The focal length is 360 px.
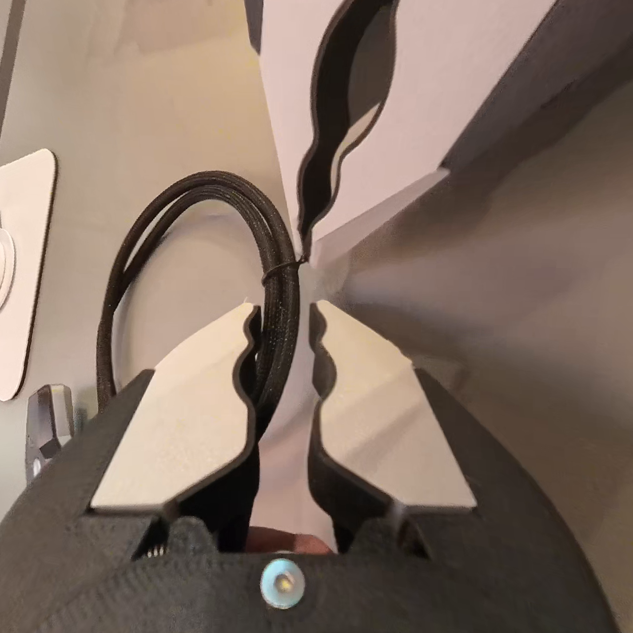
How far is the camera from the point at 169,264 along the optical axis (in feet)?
0.69

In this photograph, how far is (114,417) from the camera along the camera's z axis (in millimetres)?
75

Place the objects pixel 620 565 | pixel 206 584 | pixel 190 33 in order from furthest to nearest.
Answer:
pixel 190 33 > pixel 620 565 > pixel 206 584

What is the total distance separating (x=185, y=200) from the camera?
18.9 cm

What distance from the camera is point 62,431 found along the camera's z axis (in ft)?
0.66

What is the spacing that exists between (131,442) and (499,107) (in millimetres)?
99

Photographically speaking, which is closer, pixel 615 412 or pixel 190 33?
pixel 615 412

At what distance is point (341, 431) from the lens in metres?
0.08

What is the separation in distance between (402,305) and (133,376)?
16.8 cm

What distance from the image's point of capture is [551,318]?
119mm

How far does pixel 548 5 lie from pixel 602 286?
0.08 meters

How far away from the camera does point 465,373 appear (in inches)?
5.00

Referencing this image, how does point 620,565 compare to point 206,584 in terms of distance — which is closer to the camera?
point 206,584

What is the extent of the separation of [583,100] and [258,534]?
0.642ft

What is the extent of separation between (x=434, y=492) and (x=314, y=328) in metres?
0.07

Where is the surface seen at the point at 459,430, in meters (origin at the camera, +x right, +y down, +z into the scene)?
(0.030, 0.025, 0.078)

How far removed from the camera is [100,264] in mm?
246

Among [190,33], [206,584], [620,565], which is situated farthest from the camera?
[190,33]

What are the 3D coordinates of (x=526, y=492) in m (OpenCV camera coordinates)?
(0.037, 0.032, 0.066)

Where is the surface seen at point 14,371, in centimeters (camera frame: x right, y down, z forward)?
(-26.1, 4.8, 28.2)

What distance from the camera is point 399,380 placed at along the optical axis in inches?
3.58

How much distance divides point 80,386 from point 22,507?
218 mm
